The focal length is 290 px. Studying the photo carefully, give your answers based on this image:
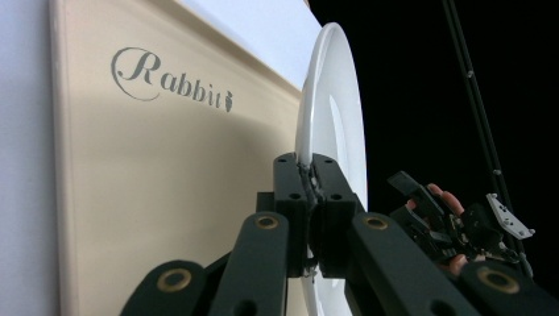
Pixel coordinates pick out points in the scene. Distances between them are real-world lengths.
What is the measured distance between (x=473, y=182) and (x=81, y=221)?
4.252 feet

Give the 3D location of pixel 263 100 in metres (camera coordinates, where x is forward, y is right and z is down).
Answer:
(0.281, -0.015, -0.056)

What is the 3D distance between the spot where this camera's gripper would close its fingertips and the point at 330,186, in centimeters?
2.2

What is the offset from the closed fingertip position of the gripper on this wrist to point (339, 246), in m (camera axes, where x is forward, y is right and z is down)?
(-0.029, 0.007, 0.020)

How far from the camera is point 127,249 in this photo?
127mm

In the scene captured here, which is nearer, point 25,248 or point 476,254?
point 25,248

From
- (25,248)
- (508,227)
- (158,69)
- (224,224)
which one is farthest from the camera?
(508,227)

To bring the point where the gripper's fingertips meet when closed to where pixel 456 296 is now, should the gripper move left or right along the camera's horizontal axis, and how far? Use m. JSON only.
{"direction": "right", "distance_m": 0.020}

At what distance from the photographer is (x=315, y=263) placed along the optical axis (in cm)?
9.0

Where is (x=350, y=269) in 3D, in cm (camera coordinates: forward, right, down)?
(7.5, 1.9, 2.9)

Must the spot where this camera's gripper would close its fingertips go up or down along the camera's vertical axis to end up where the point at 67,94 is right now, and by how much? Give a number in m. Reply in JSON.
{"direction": "up", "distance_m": 0.032}

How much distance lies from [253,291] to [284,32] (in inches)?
15.35

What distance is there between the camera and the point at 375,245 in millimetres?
63

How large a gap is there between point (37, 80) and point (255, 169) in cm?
15.8

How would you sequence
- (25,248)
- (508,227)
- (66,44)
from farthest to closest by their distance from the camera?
(508,227) > (66,44) > (25,248)

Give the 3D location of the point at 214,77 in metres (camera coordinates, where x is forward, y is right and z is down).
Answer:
(0.215, -0.048, -0.061)

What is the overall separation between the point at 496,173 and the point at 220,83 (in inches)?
47.58

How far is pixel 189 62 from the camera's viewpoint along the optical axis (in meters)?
0.19

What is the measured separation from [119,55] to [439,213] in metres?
0.40

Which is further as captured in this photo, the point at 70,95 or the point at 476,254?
the point at 476,254

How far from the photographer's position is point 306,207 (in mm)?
83

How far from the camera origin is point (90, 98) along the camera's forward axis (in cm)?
12.5

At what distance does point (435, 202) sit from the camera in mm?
393

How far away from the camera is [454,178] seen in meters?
1.12

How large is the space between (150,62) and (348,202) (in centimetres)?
13.9

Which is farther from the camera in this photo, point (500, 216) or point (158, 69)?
point (500, 216)

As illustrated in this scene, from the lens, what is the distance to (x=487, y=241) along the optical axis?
0.33 meters
